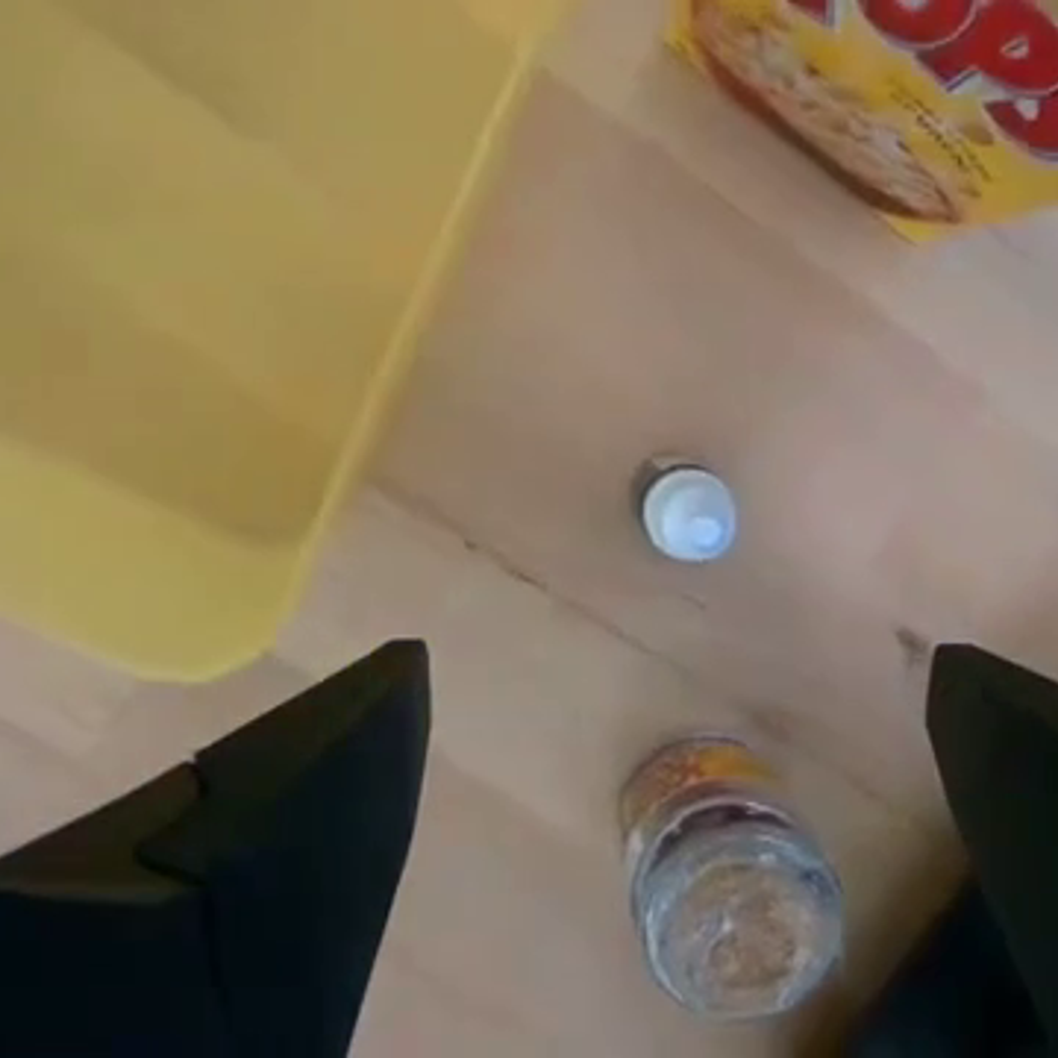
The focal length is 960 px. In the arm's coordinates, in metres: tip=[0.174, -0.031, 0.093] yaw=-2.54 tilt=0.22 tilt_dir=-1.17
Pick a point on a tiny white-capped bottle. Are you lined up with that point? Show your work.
Tiny white-capped bottle: pixel (686, 521)
Where the gripper would land: (626, 535)
Offset right in the image ≈ 0.008 m
Offset up in the image ≈ 0.009 m
Image right, in the arm's axes = (cos(yaw), sin(yaw)) = (cos(-2.54), sin(-2.54)) = (-0.824, -0.566)
Image up, in the arm's axes = (-sin(yaw), cos(yaw)) = (0.566, -0.824)
Move = offset right * image right + offset up * image up = 0.008 * (-0.824, -0.566) + 0.009 * (0.566, -0.824) = (-0.001, -0.012) m
New position = tip + move = (0.174, -0.031) + (-0.001, -0.012) = (0.173, -0.043) m
Distance to move = sqrt((-0.001)^2 + (-0.012)^2) = 0.012 m
Lined up (within 0.02 m)? 0.012 < 0.02, so yes
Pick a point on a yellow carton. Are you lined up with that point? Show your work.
Yellow carton: pixel (1047, 92)
Where the gripper would land: (626, 535)
Offset right in the image ≈ 0.054 m
Offset up in the image ≈ 0.075 m
Image right, in the arm's axes = (cos(yaw), sin(yaw)) = (cos(-2.54), sin(-2.54)) = (-0.824, -0.566)
Image up, in the arm's axes = (-sin(yaw), cos(yaw)) = (0.566, -0.824)
Move = offset right * image right + offset up * image up = 0.054 * (-0.824, -0.566) + 0.075 * (0.566, -0.824) = (-0.002, -0.092) m
New position = tip + move = (0.174, -0.031) + (-0.002, -0.092) = (0.172, -0.123) m
Distance to move = sqrt((-0.002)^2 + (-0.092)^2) = 0.092 m
Lined up (within 0.02 m)? 0.092 >= 0.02, so no
